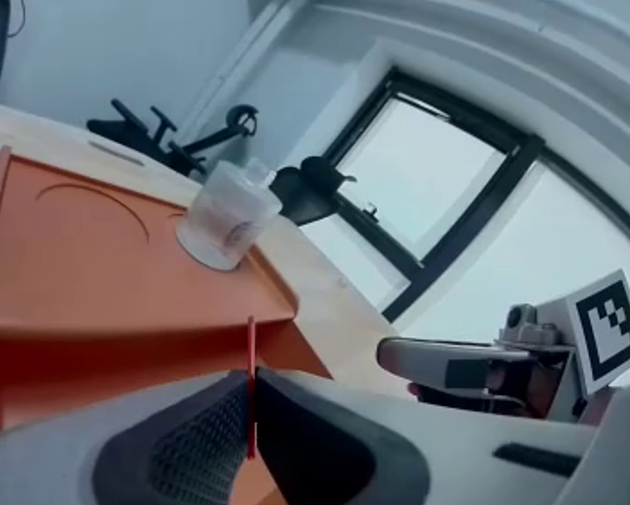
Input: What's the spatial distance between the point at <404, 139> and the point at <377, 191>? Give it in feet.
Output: 1.1 feet
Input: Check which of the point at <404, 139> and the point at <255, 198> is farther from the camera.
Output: the point at <404, 139>
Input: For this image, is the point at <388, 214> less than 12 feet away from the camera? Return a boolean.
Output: true
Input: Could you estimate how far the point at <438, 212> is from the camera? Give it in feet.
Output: 4.6 feet
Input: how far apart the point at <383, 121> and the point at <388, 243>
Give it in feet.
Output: 2.5 feet
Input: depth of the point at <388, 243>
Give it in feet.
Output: 4.8 feet
